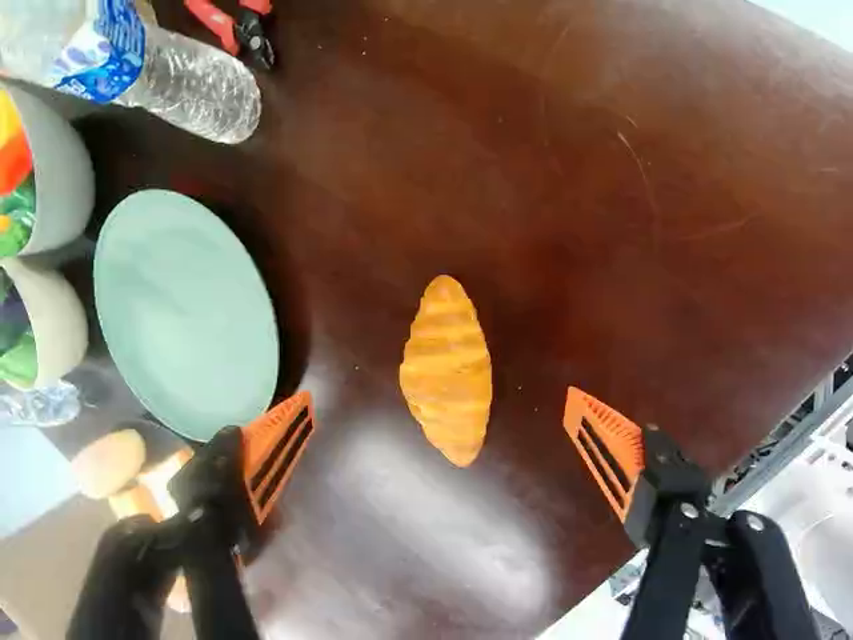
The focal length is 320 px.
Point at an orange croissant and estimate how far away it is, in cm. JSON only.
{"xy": [445, 370], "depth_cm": 20.7}
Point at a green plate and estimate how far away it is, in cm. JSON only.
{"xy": [181, 299], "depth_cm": 31.5}
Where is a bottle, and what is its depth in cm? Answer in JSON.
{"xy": [101, 56], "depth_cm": 15.1}
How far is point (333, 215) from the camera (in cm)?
25.1
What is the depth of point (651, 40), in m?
0.168
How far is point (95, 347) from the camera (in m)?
0.393
